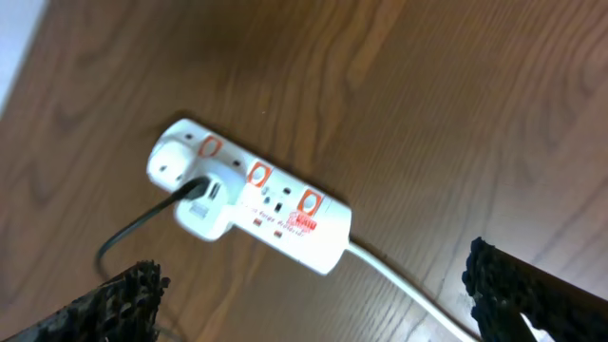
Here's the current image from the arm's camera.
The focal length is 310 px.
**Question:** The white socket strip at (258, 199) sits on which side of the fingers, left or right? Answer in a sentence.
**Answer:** Horizontally, the white socket strip at (258, 199) is offset from the gripper to the left.

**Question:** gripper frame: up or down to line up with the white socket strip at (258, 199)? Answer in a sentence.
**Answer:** In the gripper's frame, the vertical direction toward the white socket strip at (258, 199) is down.

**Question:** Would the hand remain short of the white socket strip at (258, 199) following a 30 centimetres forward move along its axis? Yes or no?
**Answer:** No

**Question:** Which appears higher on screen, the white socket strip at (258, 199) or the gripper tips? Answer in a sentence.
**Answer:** The white socket strip at (258, 199) is higher in the shot.

